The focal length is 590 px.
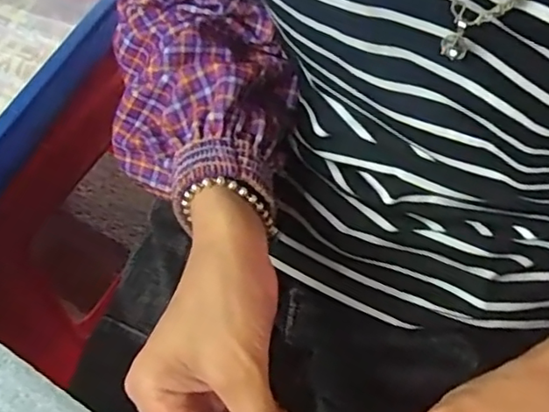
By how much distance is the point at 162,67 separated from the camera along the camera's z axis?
1.115 ft

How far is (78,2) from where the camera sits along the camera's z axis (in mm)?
622

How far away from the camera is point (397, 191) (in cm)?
35.2

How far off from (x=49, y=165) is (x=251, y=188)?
1.038 feet

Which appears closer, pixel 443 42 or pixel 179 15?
pixel 443 42

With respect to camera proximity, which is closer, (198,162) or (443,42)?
(443,42)

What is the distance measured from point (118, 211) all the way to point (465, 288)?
78.2cm

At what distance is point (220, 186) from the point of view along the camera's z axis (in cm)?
29.8

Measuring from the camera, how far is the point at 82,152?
58.3cm

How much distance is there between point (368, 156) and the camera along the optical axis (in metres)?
0.346

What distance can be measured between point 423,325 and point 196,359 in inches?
6.53

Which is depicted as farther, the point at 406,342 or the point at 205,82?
the point at 406,342

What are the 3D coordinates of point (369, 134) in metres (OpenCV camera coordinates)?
(0.053, -0.043, 0.343)

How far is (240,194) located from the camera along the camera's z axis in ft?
0.994

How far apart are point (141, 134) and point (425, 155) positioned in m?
0.164

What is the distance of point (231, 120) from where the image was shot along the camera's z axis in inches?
12.45

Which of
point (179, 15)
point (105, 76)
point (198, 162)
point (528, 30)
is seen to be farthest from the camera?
point (105, 76)

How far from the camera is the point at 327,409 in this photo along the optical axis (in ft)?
1.205

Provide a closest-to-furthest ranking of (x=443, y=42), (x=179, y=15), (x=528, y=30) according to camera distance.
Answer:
(x=528, y=30)
(x=443, y=42)
(x=179, y=15)

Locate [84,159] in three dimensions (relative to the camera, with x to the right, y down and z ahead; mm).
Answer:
(-196, -50, 588)

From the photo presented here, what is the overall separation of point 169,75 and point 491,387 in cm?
22.1

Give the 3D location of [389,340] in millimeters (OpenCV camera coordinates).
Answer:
(68, 80, 372)

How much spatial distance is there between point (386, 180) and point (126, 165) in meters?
0.159
